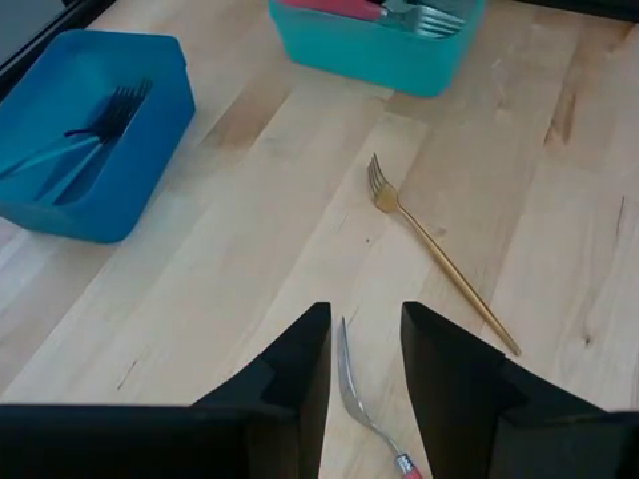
Of the two, the spot at x=577, y=73 and the red-handled fork near x=349, y=389, the farther is the spot at x=577, y=73.
The estimated depth of the spot at x=320, y=225 from the camera is 343 mm.
The distance between the lens and the spot at x=517, y=141 is 365 mm.
The spot at x=525, y=252 and the red-handled fork near x=349, y=389 sit about 162 mm from each other.
The spot at x=405, y=107 and the spot at x=577, y=73 sit about 165 mm from each other.
